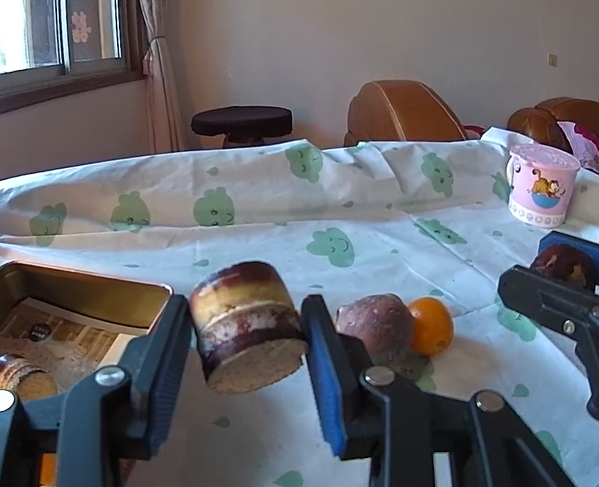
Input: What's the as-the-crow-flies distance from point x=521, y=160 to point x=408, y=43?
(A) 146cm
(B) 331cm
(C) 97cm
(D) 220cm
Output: (D) 220cm
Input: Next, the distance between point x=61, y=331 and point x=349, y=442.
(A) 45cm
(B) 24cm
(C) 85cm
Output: (B) 24cm
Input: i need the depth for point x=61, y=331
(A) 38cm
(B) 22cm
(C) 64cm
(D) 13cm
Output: (B) 22cm
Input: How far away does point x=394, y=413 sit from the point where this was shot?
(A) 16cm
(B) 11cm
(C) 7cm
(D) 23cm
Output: (C) 7cm
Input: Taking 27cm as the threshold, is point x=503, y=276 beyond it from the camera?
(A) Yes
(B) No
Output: (B) No
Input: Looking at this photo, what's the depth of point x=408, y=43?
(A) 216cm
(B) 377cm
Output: (A) 216cm
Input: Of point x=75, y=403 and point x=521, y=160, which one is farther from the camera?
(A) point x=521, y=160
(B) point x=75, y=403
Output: (A) point x=521, y=160
